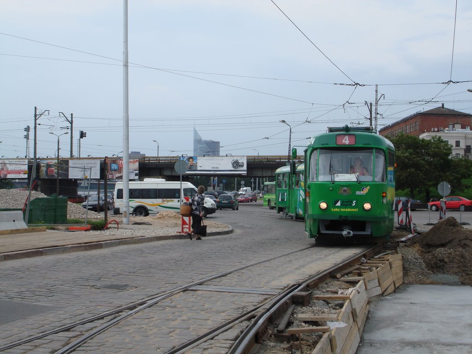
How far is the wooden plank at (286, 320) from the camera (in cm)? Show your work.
Opposite edges: (293, 304), (278, 333)
Actual size ≈ 36.7 cm
Size in pixels = √((293 - 278)² + (333 - 304)²) = 33 px
Focal length ≈ 510 px
Depth = focal length × actual size / size in pixels = 510 × 36.7 / 33 = 567.2 cm
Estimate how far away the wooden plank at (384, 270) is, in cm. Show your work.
Opposite edges: (377, 272), (389, 266)
Actual size ≈ 26.6 cm
Size in pixels = √((389 - 377)² + (272 - 266)²) = 13 px
Depth = focal length × actual size / size in pixels = 510 × 26.6 / 13 = 1043.5 cm
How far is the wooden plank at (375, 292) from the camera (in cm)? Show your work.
Opposite edges: (367, 294), (381, 289)
Actual size ≈ 24.8 cm
Size in pixels = √((381 - 367)² + (294 - 289)²) = 15 px
Depth = focal length × actual size / size in pixels = 510 × 24.8 / 15 = 843.2 cm
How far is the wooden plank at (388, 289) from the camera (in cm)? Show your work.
Opposite edges: (383, 295), (394, 283)
Actual size ≈ 32.0 cm
Size in pixels = √((394 - 383)² + (295 - 283)²) = 16 px
Depth = focal length × actual size / size in pixels = 510 × 32.0 / 16 = 1020.0 cm
